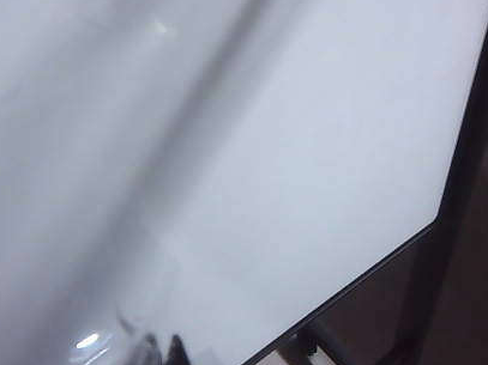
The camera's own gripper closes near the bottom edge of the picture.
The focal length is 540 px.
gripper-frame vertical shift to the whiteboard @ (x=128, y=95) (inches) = 1.6 down
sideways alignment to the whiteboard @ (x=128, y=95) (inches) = 1.5 left
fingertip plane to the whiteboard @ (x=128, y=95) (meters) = 0.197
